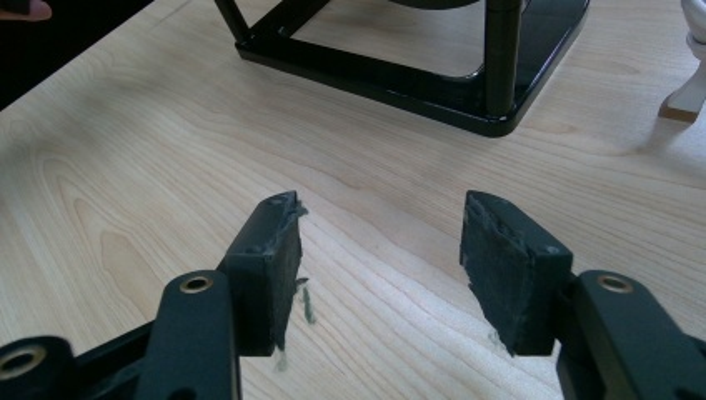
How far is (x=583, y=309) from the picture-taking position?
0.211ft

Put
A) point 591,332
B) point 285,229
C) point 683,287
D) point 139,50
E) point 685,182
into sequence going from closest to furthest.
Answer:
point 591,332
point 285,229
point 683,287
point 685,182
point 139,50

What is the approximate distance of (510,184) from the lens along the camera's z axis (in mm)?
198

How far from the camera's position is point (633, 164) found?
0.606 ft

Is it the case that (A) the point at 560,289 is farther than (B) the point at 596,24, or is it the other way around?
(B) the point at 596,24

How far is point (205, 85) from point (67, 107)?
182mm

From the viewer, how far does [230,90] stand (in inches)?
12.73

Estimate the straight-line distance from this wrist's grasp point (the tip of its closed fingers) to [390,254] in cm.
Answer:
8.5

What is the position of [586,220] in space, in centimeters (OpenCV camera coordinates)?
(11.5, 1.0, 17.6)

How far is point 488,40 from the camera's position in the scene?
17.6 centimetres

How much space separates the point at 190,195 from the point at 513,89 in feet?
0.730

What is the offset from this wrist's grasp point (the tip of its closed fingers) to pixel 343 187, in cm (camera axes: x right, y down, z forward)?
(-1.4, -1.4, 11.5)

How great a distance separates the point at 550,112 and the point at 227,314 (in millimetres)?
222

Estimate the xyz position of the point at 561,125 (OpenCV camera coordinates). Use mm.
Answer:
(122, -43, 209)

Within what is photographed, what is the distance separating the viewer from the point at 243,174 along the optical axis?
0.850 feet

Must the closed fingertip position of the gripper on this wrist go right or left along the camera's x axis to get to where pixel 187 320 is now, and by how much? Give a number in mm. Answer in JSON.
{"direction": "left", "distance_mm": 36}

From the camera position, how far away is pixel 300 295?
19.5 cm

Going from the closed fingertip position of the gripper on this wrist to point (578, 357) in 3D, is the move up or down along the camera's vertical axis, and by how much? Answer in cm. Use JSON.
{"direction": "down", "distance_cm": 2.2}

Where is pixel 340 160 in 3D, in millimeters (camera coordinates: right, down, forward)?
(-8, -26, 241)

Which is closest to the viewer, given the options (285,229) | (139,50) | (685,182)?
(285,229)

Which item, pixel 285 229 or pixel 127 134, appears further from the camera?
pixel 127 134

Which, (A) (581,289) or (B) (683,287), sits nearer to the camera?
(A) (581,289)

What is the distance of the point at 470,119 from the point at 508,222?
0.151 meters

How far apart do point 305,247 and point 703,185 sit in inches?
7.87

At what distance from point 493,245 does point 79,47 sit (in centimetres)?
61.1

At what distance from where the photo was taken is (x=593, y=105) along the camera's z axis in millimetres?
211

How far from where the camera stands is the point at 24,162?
13.87 inches
